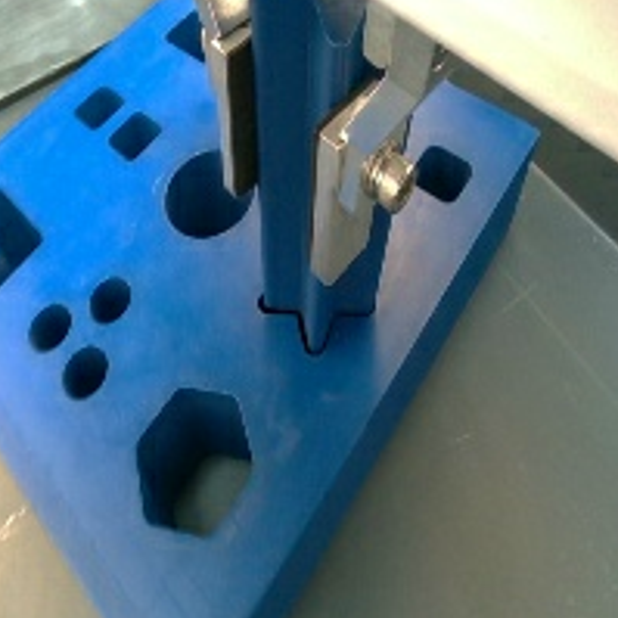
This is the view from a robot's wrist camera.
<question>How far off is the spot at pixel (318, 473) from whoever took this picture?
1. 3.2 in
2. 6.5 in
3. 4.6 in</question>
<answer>2</answer>
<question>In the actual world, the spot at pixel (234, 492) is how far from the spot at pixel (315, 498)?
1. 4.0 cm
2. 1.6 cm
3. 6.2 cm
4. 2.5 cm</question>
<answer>3</answer>
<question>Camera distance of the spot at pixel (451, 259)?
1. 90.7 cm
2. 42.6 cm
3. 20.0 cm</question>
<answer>3</answer>
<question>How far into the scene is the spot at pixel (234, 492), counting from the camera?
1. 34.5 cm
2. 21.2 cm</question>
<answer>2</answer>
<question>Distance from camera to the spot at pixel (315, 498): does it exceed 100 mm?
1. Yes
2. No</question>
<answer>1</answer>
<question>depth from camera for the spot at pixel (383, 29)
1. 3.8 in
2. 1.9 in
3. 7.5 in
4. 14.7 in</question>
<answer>1</answer>
